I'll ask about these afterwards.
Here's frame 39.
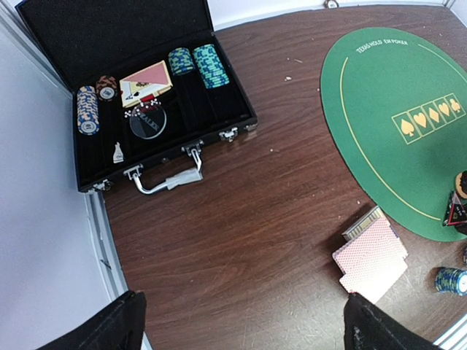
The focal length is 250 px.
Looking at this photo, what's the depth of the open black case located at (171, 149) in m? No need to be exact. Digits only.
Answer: 0.34
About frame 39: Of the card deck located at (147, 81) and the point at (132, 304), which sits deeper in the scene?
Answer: card deck located at (147, 81)
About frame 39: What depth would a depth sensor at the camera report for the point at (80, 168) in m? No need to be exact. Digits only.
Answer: 0.34
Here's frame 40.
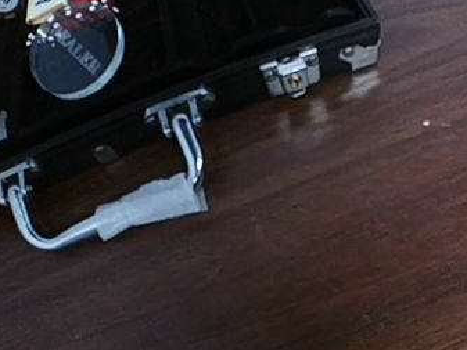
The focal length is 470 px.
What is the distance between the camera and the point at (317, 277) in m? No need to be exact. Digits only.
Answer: 0.19
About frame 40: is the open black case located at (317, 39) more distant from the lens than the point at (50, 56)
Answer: No.
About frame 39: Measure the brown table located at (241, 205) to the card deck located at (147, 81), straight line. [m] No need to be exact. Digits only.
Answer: 0.26
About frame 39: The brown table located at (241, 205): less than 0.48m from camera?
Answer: Yes.
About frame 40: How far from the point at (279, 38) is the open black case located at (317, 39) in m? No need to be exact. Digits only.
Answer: 0.02
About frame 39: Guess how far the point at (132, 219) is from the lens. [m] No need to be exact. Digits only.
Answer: 0.35
